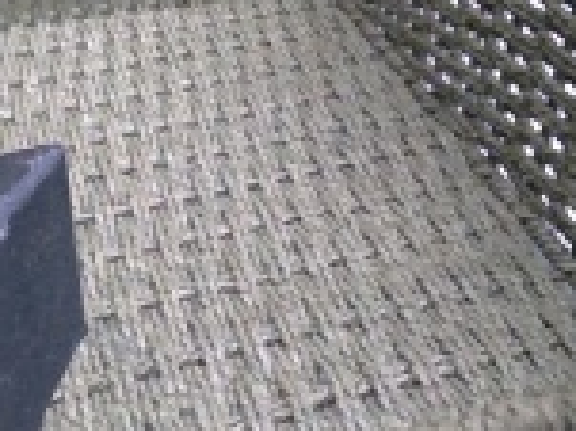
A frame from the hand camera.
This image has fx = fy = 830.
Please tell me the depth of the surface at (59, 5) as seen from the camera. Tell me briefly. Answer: The surface at (59, 5) is at a depth of 407mm.
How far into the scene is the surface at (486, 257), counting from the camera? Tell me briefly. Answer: The camera sees the surface at (486, 257) at a depth of 275mm.
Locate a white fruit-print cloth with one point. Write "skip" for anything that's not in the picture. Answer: skip
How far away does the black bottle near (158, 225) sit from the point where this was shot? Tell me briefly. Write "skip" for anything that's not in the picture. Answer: skip
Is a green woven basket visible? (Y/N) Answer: Y.
